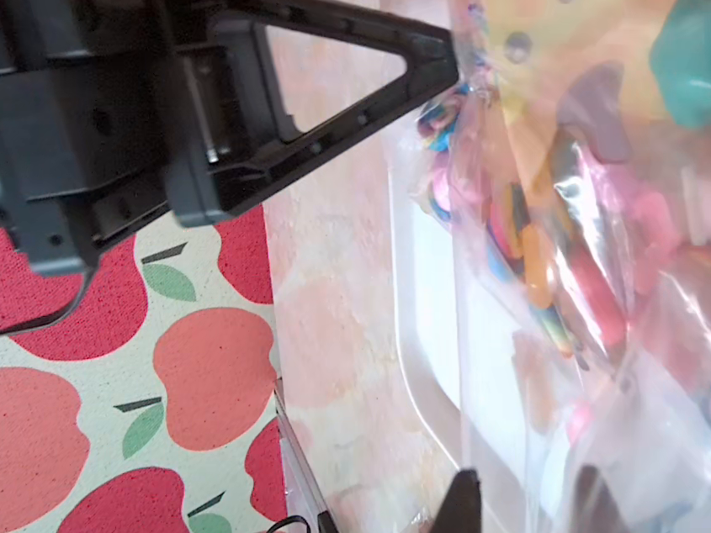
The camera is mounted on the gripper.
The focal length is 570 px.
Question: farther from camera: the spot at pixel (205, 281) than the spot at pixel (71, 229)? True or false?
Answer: true

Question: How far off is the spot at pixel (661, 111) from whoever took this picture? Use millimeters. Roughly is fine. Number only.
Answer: 101

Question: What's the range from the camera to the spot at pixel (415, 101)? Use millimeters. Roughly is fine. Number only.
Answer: 138

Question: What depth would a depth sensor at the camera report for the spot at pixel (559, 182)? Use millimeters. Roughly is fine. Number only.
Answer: 134

